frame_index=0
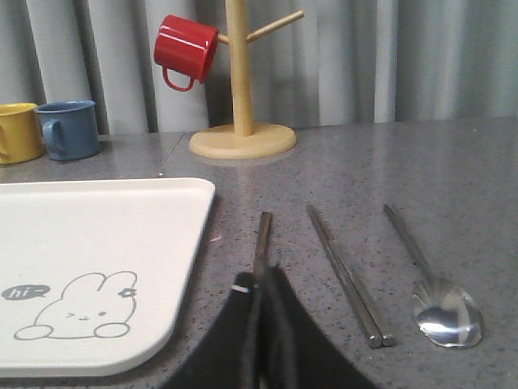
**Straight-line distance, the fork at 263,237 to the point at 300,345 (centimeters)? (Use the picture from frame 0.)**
I get 29.0cm.

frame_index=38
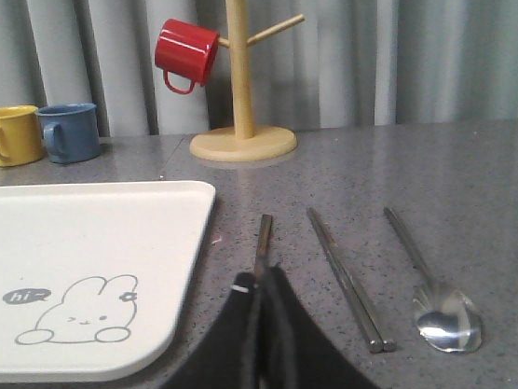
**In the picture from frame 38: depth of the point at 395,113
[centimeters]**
About 72.1cm from the camera.

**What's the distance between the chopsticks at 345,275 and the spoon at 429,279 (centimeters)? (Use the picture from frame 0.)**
roughly 5.5cm

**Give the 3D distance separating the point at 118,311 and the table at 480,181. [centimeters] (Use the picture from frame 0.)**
Somewhere around 36.6cm.

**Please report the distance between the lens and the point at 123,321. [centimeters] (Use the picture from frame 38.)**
About 28.4cm from the camera.

